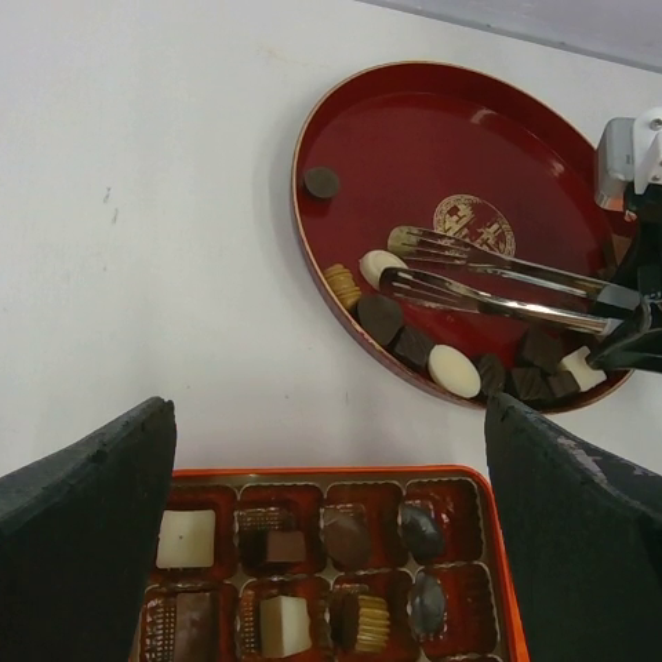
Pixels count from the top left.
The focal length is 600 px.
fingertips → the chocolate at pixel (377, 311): 0.234 meters
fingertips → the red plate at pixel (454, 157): 0.384 meters
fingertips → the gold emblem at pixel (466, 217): 0.346 meters
